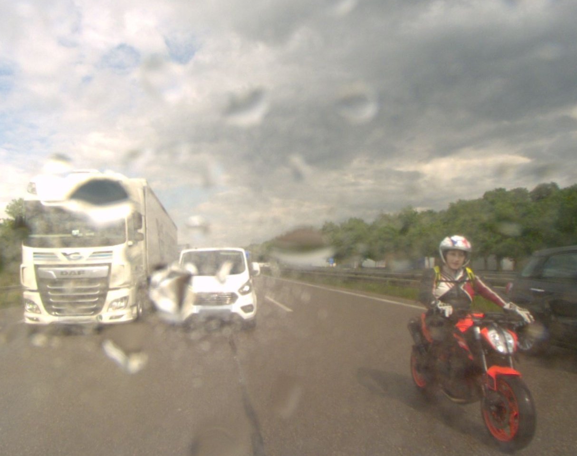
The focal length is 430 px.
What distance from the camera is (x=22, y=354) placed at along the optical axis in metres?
7.55

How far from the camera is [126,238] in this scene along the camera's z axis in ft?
30.5

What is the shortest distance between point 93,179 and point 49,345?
3.84 metres

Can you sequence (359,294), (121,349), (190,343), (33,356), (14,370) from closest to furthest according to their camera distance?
1. (14,370)
2. (33,356)
3. (121,349)
4. (190,343)
5. (359,294)

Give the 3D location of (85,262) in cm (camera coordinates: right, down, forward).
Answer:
(-450, 73, 887)

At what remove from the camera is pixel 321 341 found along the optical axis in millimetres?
8991

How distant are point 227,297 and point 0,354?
4.90 m

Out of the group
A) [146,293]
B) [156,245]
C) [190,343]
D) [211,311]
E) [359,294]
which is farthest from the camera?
[359,294]

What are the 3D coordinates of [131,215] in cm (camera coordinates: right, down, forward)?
(-384, -33, 998)

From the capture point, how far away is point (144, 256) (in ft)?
37.1

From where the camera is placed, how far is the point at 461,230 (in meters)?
65.8

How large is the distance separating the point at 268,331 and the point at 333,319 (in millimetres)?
2659

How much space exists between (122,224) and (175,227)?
12.3 meters

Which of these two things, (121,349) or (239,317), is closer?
(121,349)

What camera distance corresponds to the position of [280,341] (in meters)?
9.00

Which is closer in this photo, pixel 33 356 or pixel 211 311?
pixel 33 356

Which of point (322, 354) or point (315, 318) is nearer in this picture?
point (322, 354)

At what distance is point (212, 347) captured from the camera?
27.6ft

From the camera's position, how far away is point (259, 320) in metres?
12.1

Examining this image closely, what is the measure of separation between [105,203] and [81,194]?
23.2 inches

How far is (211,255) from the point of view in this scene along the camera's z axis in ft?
34.9

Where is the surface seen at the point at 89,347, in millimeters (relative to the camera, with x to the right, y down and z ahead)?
(-4178, 2479, 8264)

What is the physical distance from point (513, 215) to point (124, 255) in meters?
63.1
